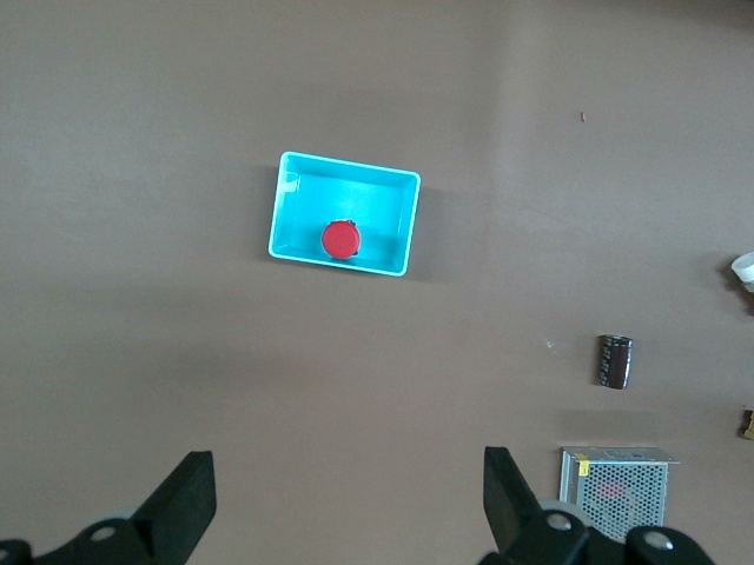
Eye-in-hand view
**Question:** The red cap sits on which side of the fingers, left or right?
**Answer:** Left.

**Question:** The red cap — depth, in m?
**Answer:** 0.457 meters.

